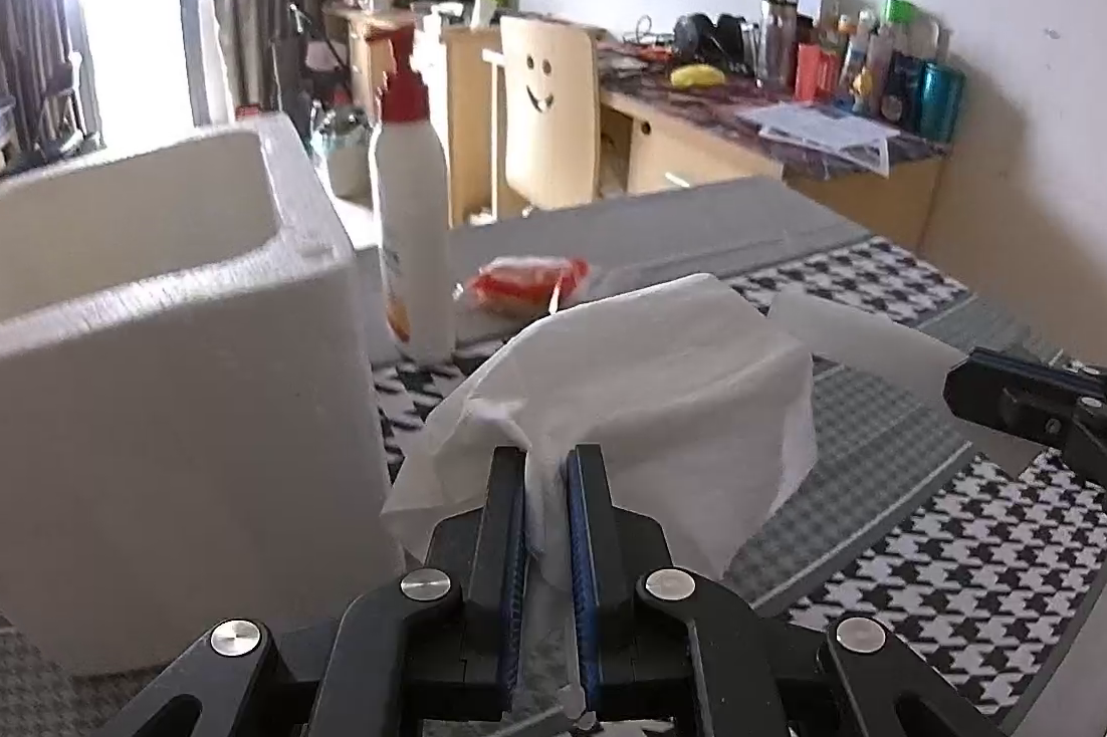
**Question:** Left or right: which way does the red packet travel to reach the white foam box located at x=139, y=370 in this shot?
a. right
b. left
**Answer:** b.

**Question:** Where the white tissue located at x=661, y=410 currently is, that's where the tall white bottle located at x=412, y=219 should go; what's the move in the camera's left/right, up/down and forward/back directions?
a. right by 0.10 m, down by 0.07 m, back by 0.19 m
b. left by 0.10 m, up by 0.07 m, back by 0.19 m
c. right by 0.10 m, up by 0.07 m, back by 0.19 m
d. left by 0.10 m, down by 0.07 m, back by 0.19 m
**Answer:** a.

**Question:** Look at the tall white bottle. Is the white foam box located at x=139, y=370 closer to the camera than that, or farther?
a. closer
b. farther
**Answer:** a.

